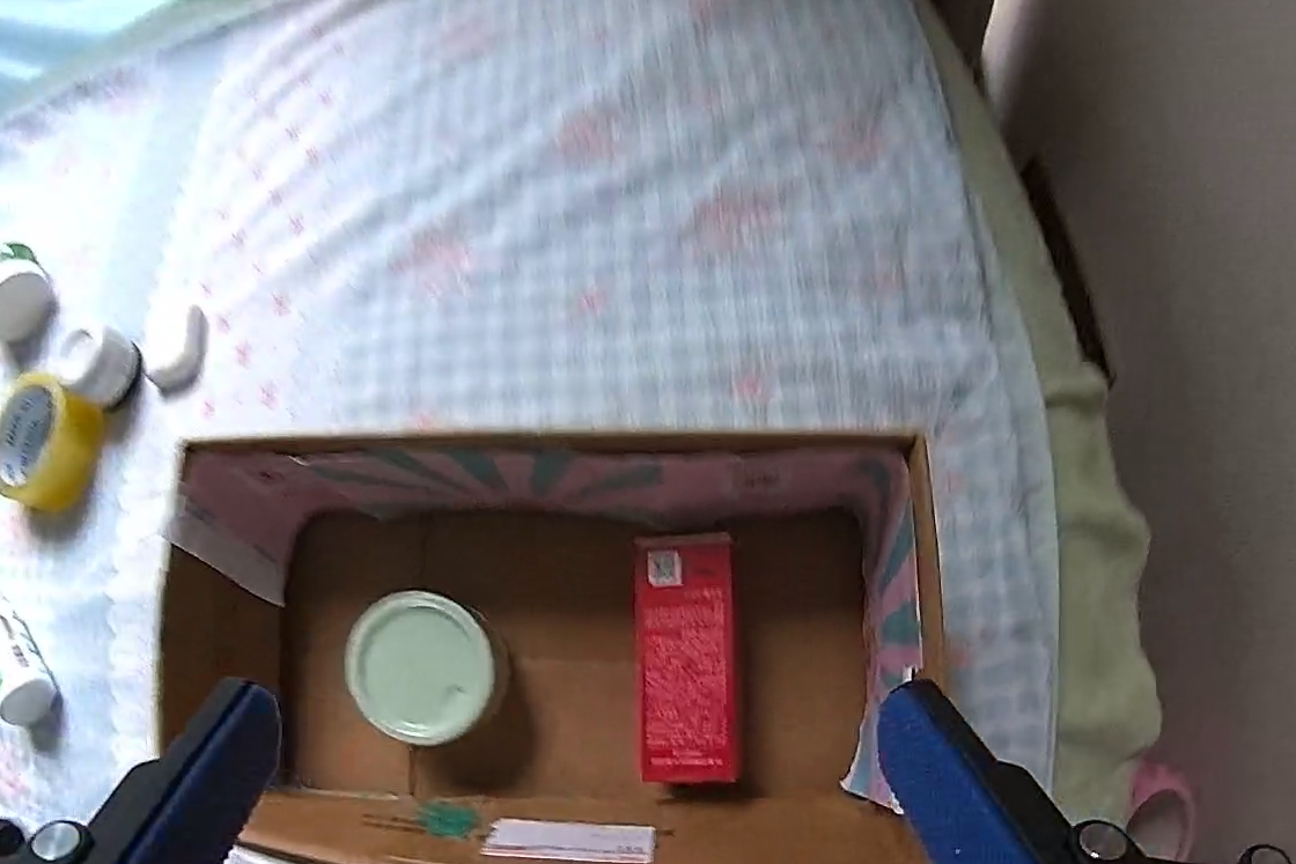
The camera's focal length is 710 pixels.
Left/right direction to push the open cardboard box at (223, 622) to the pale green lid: right.
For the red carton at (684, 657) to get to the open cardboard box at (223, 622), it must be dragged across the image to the left.
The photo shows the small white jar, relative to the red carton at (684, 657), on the left.
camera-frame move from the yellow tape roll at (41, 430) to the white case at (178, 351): 13.9 centimetres right, 4.7 centimetres up and 1.2 centimetres back
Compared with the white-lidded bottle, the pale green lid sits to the right in the photo.
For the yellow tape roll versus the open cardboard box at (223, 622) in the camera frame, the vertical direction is up.
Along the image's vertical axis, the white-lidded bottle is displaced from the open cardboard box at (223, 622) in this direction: up.
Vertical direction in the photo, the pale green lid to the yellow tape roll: up.
